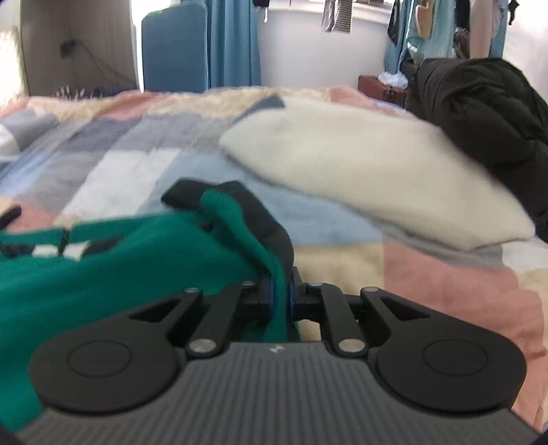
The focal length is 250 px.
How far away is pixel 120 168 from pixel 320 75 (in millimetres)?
2060

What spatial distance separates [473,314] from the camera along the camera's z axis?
161 millimetres

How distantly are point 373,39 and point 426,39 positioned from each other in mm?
955

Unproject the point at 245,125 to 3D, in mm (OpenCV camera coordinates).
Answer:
(-51, -129, 354)

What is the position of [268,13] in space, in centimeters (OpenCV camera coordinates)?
(-9.6, -159.5, 155.3)

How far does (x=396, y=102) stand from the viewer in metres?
1.57

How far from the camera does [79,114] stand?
0.55 meters

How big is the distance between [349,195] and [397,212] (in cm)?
5.4

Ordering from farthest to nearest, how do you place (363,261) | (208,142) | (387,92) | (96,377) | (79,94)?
1. (387,92)
2. (79,94)
3. (208,142)
4. (363,261)
5. (96,377)

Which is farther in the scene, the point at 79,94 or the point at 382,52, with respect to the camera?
the point at 382,52

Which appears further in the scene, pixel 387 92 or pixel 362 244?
pixel 387 92

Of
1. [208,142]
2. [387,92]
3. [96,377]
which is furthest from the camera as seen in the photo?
[387,92]

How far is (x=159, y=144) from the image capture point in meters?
0.40

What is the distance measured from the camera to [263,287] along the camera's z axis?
0.333 feet

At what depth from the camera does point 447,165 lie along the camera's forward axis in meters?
0.28

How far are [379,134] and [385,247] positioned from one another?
0.629ft

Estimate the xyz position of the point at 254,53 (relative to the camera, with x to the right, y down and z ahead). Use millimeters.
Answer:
(-208, -1286, 1747)

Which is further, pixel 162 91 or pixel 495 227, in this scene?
pixel 162 91

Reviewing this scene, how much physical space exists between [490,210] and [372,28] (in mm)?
2189

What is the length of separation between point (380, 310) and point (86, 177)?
1.498 ft

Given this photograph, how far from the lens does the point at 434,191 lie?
252 millimetres

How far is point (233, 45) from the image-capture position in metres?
1.65

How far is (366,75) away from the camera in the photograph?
6.384ft
